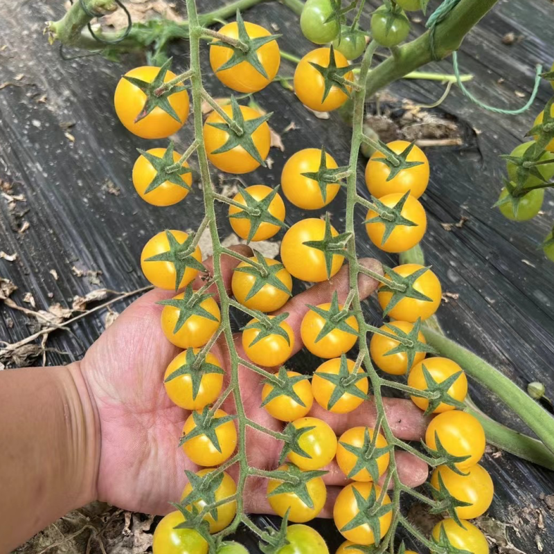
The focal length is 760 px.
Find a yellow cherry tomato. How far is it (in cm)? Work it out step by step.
Location: (138, 100)
Opposite edges: (118, 83), (180, 128)
Apparent size = √((180 - 118)² + (128 - 83)²) = 77 px
Actual size ≈ 3.3 cm
Distance = focal length · actual size / apparent size = 760 · 3.3 / 77 = 32.6 cm
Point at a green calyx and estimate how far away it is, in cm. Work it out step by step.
Location: (240, 131)
Opposite edges: (230, 96), (264, 167)
Apparent size = √((264 - 230)² + (167 - 96)²) = 79 px
Actual size ≈ 3.3 cm
Distance = focal length · actual size / apparent size = 760 · 3.3 / 79 = 31.7 cm
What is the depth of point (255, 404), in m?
0.408
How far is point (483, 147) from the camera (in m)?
0.503
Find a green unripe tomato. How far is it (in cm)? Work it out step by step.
Location: (523, 206)
Opposite edges: (501, 211), (543, 197)
Apparent size = √((543 - 501)² + (211 - 197)²) = 44 px
Actual size ≈ 2.2 cm
Distance = focal length · actual size / apparent size = 760 · 2.2 / 44 = 38.0 cm
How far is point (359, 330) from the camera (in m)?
0.358
